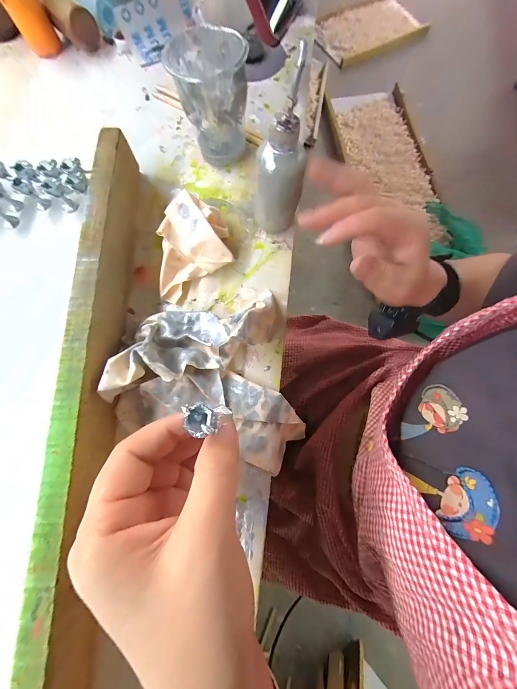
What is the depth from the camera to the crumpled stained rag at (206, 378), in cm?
19.9
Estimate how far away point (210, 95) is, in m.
0.201
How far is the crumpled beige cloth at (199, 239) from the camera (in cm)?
22.4
